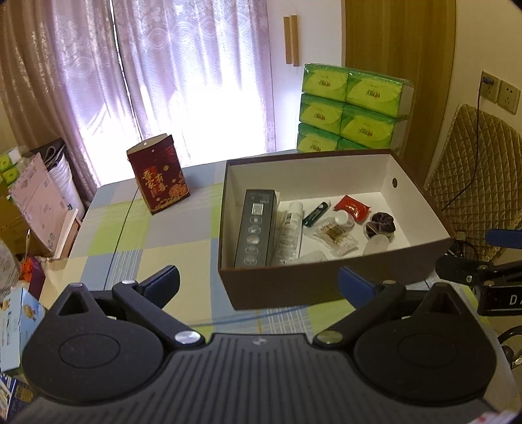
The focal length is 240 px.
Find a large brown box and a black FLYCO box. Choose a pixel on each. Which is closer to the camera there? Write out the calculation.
Large brown box: pixel (376, 175), depth ≈ 48.7 cm
Black FLYCO box: pixel (254, 250), depth ≈ 32.8 cm
Compare the depths: 32.8 < 48.7
Answer: black FLYCO box
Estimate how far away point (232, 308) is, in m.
0.36
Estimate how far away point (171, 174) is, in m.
0.49
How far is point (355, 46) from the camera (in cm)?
51.0
